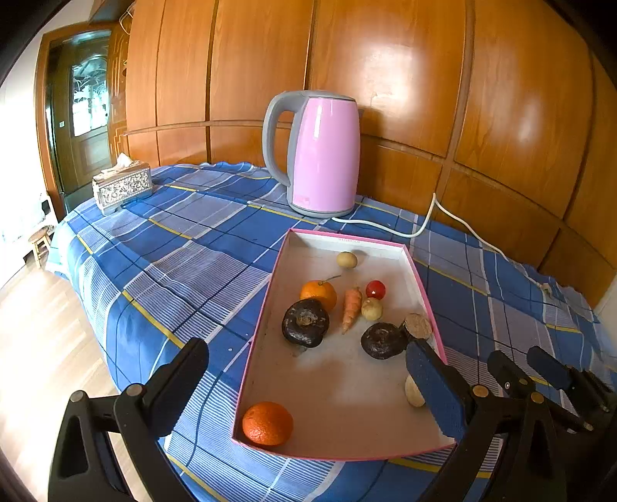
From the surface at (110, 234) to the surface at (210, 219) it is 235 millimetres.
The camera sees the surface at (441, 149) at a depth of 431 millimetres.
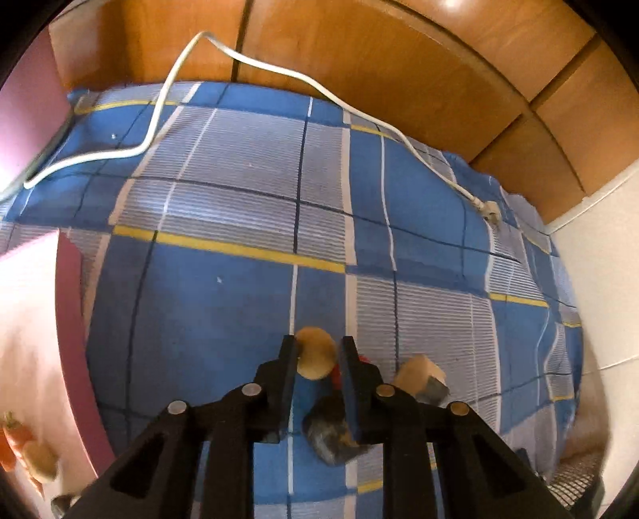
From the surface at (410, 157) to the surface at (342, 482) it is 282 millimetres.
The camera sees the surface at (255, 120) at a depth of 190 millimetres.
